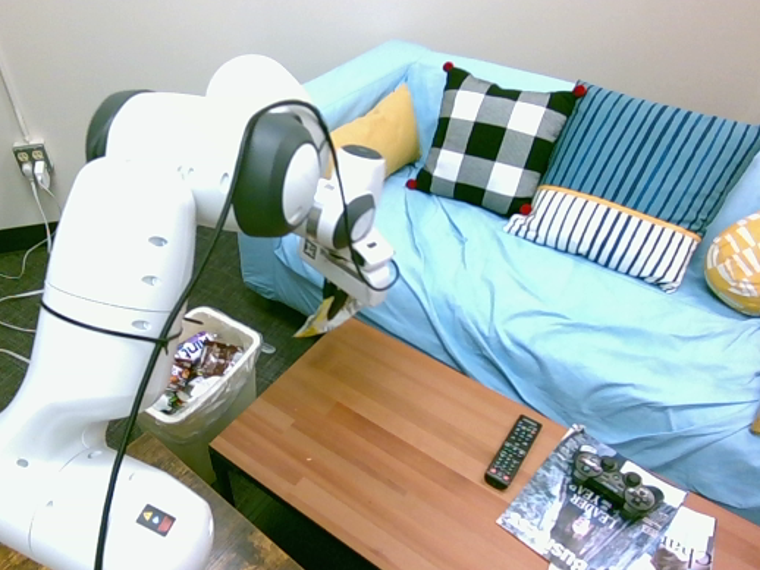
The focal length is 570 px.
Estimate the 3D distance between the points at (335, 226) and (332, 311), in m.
0.283
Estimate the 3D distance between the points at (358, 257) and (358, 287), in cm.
7.0
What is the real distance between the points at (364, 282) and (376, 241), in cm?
7.3
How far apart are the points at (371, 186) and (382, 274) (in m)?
0.158
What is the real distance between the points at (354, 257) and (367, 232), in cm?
7.6
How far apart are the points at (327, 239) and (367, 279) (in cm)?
14.2
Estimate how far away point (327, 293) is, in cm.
109.5
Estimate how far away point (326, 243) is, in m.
0.878
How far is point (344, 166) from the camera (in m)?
0.879
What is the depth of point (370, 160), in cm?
87.3
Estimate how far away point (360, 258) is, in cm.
95.7
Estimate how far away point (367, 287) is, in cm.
99.3
